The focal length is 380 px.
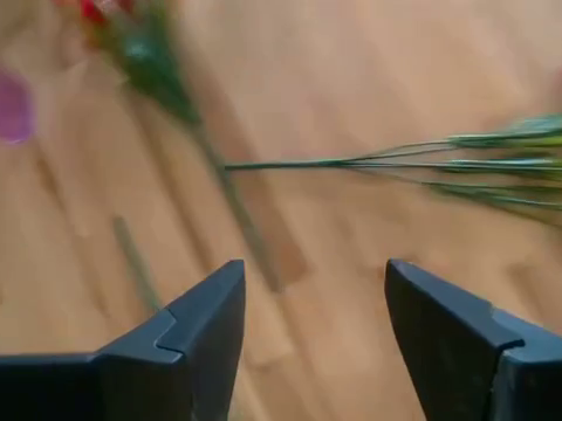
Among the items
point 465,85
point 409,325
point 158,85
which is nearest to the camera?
point 409,325

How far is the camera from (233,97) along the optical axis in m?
0.335

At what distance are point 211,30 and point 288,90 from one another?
0.092 m

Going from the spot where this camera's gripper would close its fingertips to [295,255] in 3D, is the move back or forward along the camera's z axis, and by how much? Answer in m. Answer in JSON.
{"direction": "forward", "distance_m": 0.208}

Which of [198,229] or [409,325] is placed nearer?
[409,325]

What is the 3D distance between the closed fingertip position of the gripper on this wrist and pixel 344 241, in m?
0.207

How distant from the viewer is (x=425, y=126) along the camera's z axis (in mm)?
309

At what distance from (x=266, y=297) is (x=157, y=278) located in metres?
0.097

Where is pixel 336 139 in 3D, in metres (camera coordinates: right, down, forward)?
(0.047, -0.060, 0.319)

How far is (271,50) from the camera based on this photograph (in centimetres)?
33.3

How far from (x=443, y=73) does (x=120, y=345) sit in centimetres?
32.5

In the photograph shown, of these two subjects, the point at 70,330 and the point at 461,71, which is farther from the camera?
the point at 70,330

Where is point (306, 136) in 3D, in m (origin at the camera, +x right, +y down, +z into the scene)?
(0.022, -0.063, 0.323)

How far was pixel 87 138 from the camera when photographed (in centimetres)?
35.2

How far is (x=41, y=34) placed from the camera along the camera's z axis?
1.203 feet

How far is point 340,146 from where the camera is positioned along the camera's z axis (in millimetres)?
318

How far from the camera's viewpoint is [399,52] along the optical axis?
31.7cm

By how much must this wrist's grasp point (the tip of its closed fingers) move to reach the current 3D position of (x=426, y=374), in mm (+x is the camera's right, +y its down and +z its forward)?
(19, 17, -27)

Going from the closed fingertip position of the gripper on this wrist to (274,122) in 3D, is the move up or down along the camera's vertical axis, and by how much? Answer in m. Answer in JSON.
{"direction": "up", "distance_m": 0.095}

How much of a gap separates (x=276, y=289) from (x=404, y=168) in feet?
0.475

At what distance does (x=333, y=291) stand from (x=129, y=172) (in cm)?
20.8

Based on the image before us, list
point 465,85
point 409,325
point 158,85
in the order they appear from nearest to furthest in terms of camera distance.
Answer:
point 409,325 < point 465,85 < point 158,85

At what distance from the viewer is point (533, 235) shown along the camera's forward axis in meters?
0.292

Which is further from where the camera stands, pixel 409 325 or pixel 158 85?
pixel 158 85

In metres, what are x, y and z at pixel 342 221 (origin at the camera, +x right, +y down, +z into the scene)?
(0.051, 0.009, 0.314)

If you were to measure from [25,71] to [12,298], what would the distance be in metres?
0.215

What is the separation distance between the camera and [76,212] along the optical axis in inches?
13.71
